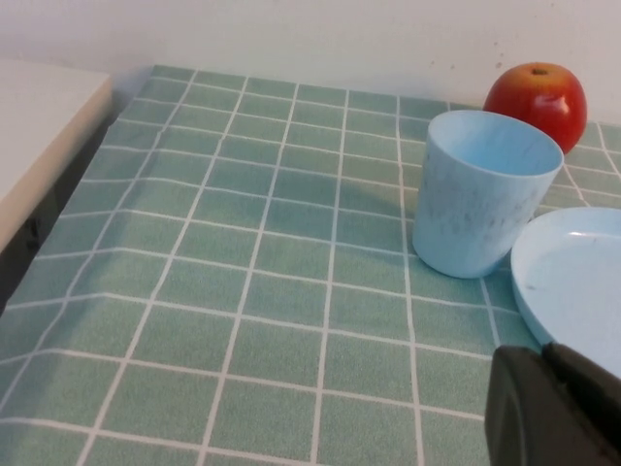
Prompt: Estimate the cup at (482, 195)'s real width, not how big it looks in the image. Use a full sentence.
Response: In reality, the cup at (482, 195) is 7.0 centimetres wide.

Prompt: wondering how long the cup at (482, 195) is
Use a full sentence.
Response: In the real world, the longest dimension of the cup at (482, 195) is about 10.7 centimetres.

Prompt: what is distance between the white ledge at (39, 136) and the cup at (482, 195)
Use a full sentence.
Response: The white ledge at (39, 136) and the cup at (482, 195) sit about 33.5 centimetres from each other.

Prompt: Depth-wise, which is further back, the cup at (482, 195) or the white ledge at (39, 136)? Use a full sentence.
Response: Of the pair the cup at (482, 195) and the white ledge at (39, 136), the one farther out is the white ledge.

